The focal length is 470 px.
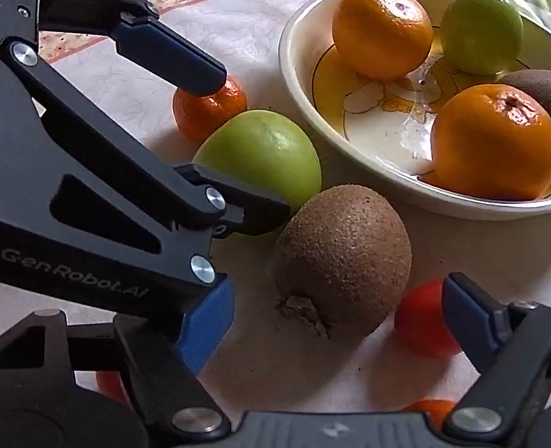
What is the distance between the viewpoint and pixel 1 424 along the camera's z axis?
55mm

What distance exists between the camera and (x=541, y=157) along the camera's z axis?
6.99 inches

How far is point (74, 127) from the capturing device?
100mm

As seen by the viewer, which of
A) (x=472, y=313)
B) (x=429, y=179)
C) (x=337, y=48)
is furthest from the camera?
(x=337, y=48)

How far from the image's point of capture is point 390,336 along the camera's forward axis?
0.601 ft

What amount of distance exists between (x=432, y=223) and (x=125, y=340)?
0.543 ft

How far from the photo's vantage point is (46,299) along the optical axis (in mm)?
187

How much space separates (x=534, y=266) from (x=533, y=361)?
152 mm

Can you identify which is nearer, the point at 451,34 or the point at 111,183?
the point at 111,183

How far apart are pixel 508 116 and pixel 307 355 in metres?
0.129

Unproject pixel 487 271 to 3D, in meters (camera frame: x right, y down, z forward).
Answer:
(0.095, 0.023, 0.200)

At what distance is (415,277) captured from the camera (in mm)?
199

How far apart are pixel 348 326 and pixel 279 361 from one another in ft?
0.115

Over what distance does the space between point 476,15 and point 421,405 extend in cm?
22.2

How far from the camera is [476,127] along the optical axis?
0.185 metres

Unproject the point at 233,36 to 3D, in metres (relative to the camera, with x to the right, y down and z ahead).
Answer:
(-0.030, -0.124, 0.299)

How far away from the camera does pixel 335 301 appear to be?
154 millimetres

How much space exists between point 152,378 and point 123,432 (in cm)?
1.6

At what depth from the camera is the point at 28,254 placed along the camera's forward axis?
7.7 cm

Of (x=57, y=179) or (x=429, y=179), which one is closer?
(x=57, y=179)

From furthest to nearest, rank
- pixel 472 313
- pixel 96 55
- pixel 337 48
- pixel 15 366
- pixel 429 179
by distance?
pixel 96 55 > pixel 337 48 > pixel 429 179 > pixel 472 313 > pixel 15 366

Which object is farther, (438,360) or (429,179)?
(429,179)

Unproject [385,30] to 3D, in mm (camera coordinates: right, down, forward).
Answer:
(57, -103, 233)
